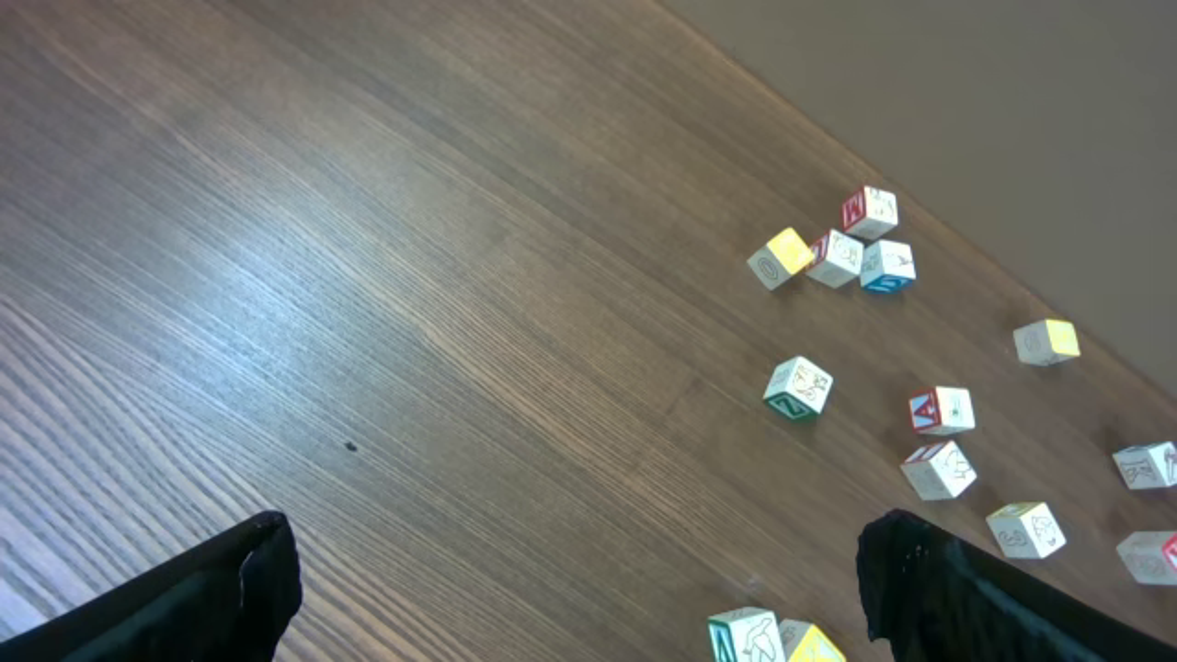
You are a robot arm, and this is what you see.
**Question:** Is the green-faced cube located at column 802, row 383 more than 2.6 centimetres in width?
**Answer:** Yes.

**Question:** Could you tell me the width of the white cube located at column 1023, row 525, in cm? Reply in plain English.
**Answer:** My estimate is 4.1 centimetres.

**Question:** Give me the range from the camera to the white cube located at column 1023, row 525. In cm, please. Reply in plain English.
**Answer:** Close to 41.7 centimetres.

